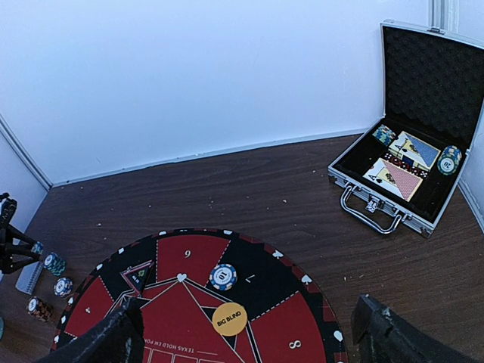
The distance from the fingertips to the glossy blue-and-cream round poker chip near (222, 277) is 27.3 cm.
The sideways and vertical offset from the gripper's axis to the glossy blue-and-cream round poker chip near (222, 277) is 3.5 cm left and 18.2 cm down.
